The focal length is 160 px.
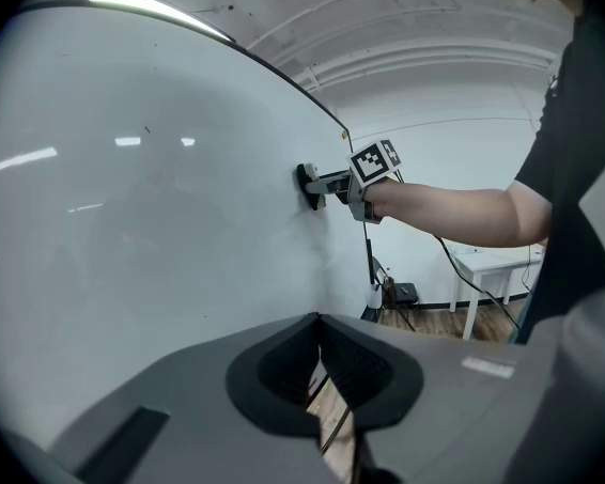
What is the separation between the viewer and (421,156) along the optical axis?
53.39 inches

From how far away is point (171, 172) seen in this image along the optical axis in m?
0.17

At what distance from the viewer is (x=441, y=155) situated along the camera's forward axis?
1235 mm

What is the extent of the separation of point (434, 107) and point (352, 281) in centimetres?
217.3

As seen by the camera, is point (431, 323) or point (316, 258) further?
point (431, 323)

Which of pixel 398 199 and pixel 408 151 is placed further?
pixel 408 151

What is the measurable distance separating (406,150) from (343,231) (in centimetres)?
163.9

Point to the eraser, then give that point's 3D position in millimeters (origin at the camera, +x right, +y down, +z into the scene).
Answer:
(313, 200), at (26, -98, 368)

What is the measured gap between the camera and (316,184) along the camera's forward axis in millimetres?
332

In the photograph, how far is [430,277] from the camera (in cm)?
151.5

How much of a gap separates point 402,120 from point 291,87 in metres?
1.80

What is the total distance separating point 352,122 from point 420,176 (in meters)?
1.07

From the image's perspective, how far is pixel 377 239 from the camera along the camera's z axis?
1783mm

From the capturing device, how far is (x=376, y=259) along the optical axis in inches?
71.63

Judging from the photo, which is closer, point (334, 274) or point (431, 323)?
point (334, 274)

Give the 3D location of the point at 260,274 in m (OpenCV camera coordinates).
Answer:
(-0.074, 0.056, 0.277)

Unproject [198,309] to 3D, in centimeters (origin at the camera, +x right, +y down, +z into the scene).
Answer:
(-14.0, 9.0, 19.0)

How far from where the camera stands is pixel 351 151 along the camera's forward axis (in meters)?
0.72

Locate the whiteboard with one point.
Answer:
(128,231)
